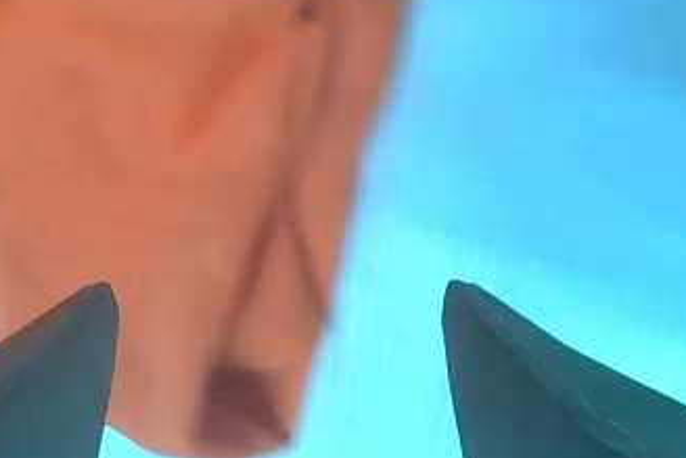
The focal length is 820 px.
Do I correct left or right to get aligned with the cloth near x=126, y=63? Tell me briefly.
The cloth near x=126, y=63 is positioned to the gripper's left.
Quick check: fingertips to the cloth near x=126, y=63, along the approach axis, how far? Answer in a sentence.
Measured along the approach axis, the fingertips are short of the cloth near x=126, y=63 by 11.5 cm.
